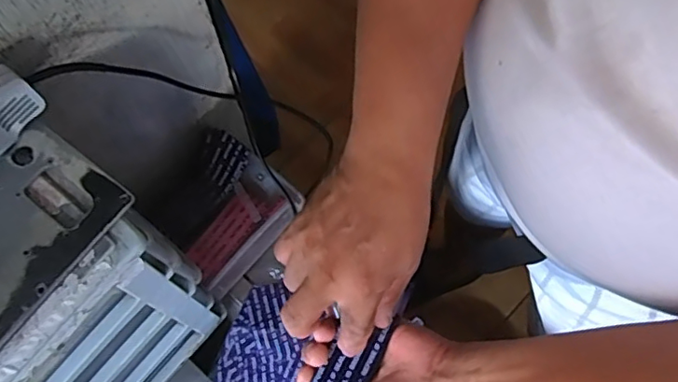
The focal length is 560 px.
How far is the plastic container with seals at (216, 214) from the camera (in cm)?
60.7
